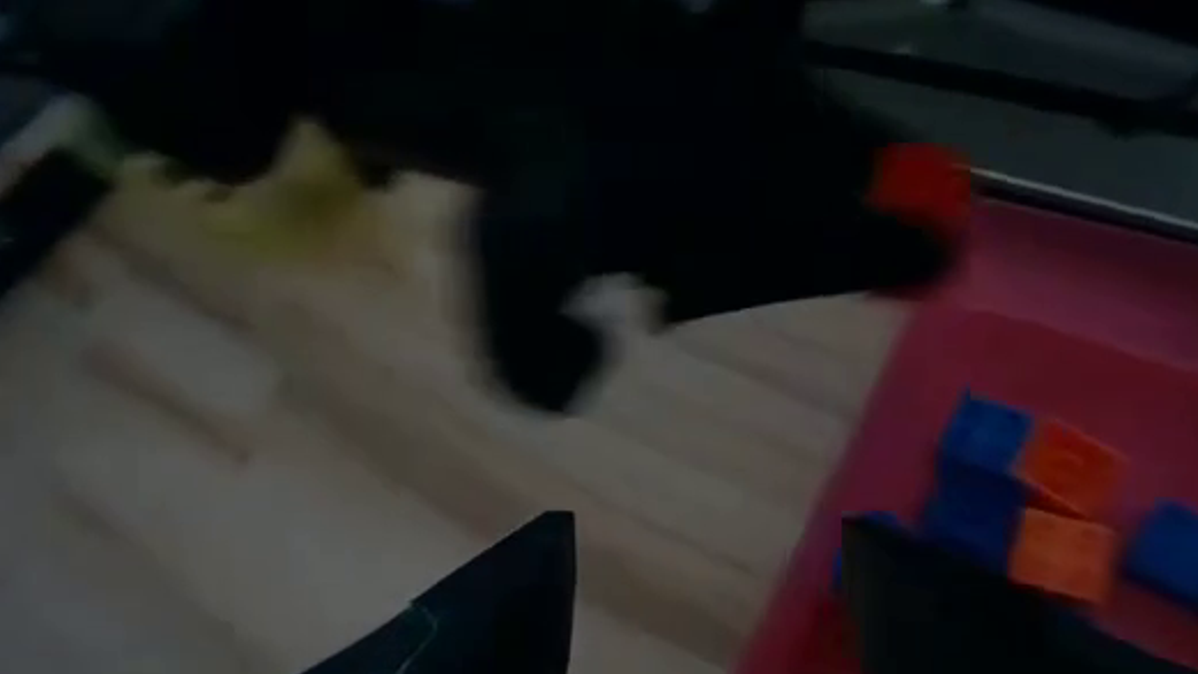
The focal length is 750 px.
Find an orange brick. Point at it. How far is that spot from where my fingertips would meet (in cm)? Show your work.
Where the fingertips would meet: at (719, 540), depth ≈ 10.9 cm
Orange brick: at (1065, 550), depth ≈ 29.6 cm
Forward = object depth - fingertip depth = 29.6 - 10.9 = 18.7 cm
Right of the fingertips ≈ 15.6 cm
Down from the fingertips ≈ 3.6 cm
Straight-line distance = √(forward² + right² + down²) = √(18.7² + 15.6² + 3.6²) = 24.6 cm
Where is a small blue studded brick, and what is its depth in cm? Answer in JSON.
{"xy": [1183, 562], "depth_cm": 28.7}
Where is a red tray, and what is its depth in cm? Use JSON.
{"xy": [1111, 327], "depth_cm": 35.0}
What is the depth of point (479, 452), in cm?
41.3
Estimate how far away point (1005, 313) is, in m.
0.372
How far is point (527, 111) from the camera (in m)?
0.201
